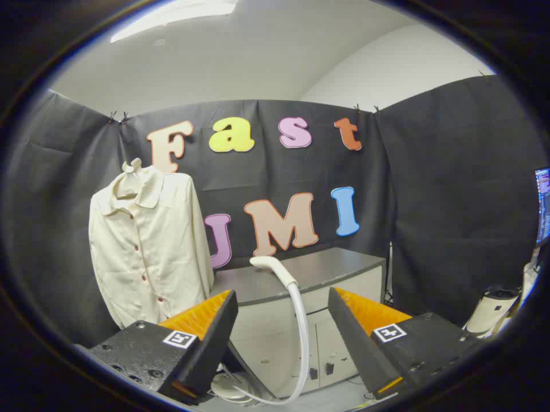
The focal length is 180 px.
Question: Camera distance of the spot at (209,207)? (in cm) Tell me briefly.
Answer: The spot at (209,207) lies at roughly 82.5 centimeters from the camera.

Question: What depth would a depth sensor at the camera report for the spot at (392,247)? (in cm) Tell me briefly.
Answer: The estimated depth of the spot at (392,247) from the camera is 97.9 centimeters.

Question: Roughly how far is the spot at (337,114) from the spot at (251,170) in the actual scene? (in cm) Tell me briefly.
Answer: Going straight from the spot at (337,114) to the spot at (251,170) covers 73.7 centimeters.

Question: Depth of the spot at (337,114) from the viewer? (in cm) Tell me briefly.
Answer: The range from the camera to the spot at (337,114) is 102.9 centimeters.

